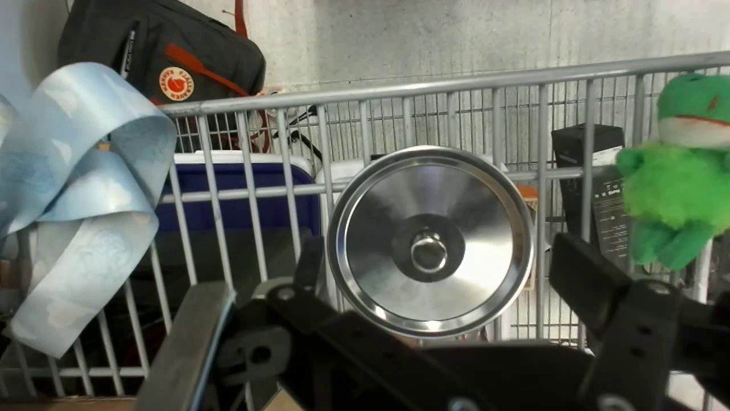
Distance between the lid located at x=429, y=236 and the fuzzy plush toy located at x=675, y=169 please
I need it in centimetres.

Around 9.7 centimeters.

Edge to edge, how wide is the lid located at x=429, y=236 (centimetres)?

Around 9.4 centimeters.

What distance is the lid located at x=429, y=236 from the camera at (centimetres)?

Around 19.2 centimeters.

